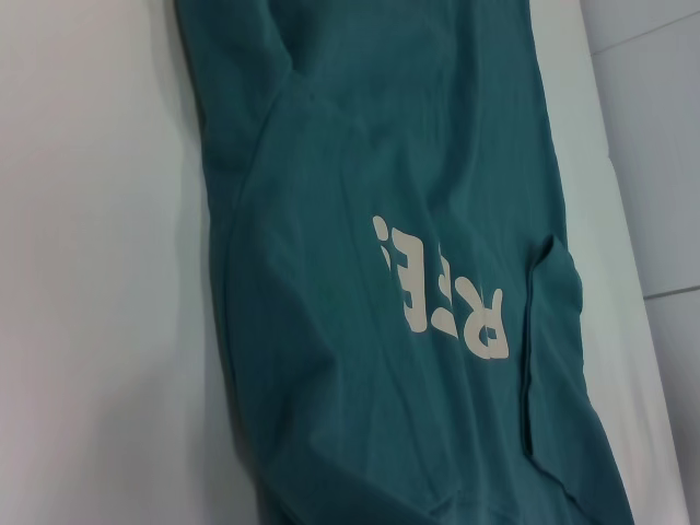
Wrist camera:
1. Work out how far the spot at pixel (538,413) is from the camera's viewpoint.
It's about 46.3 centimeters away.
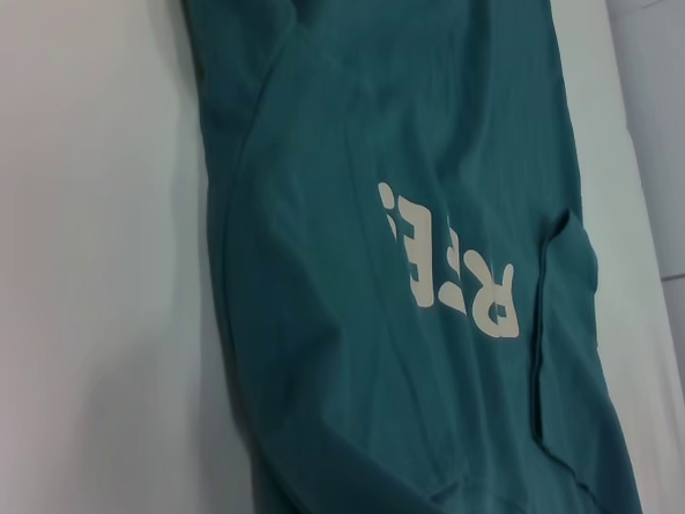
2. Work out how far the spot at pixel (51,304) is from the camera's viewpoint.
It's about 19.5 centimeters away.
